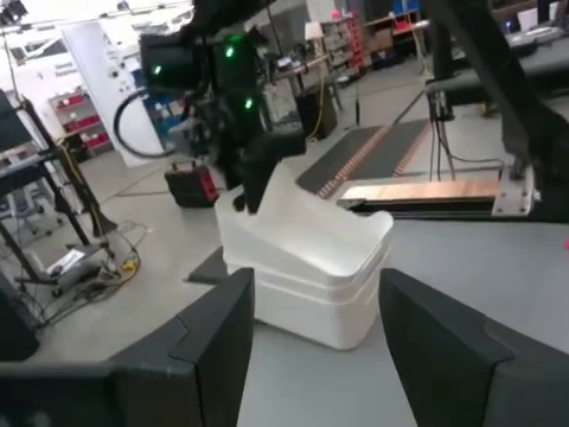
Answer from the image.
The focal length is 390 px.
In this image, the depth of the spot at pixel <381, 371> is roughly 1.4 feet.
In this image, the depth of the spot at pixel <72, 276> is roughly 9.7 feet.
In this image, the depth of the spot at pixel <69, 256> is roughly 10.4 feet.
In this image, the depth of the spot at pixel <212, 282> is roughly 8.0 feet.
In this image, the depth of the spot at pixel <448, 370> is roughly 0.2 feet.
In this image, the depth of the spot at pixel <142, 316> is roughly 7.6 feet.
